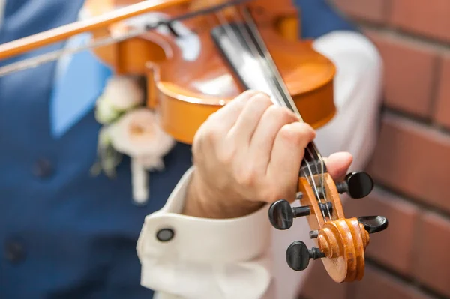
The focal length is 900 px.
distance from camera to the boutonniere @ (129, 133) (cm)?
approx. 96.0 cm
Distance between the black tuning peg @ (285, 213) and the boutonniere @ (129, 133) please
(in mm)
approx. 314 mm
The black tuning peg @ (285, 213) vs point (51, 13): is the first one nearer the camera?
yes
